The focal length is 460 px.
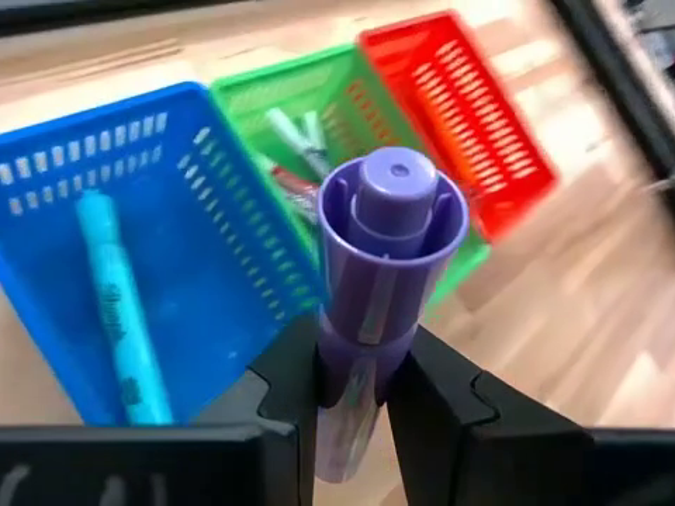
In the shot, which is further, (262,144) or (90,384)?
(262,144)

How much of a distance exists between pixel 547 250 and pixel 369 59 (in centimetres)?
24.1

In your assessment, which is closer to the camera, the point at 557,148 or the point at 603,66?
the point at 557,148

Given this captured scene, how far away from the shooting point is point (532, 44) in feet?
1.663

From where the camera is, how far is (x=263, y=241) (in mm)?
229

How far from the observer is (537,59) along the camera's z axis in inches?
19.81

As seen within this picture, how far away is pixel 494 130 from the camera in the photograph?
13.99 inches

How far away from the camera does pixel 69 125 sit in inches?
6.95

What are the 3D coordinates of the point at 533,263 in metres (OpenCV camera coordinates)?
(0.166, 0.009, 0.393)

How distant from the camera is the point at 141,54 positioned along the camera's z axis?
0.264 metres

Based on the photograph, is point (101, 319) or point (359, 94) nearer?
point (101, 319)

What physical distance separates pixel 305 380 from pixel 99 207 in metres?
0.180

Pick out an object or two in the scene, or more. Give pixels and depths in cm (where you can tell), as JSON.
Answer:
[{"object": "small blue mesh basket", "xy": [30, 190]}, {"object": "light-blue marker", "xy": [116, 316], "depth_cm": 19.9}, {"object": "thick purple plastic marker", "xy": [386, 231], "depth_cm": 5.6}]

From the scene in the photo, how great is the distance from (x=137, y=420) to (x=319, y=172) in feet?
0.546

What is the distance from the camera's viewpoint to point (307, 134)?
29.9 cm

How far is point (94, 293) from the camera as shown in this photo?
21.1 cm

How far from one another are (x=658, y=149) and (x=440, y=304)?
0.412m

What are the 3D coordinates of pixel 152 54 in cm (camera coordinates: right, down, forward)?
(-11.1, -12.0, 26.8)
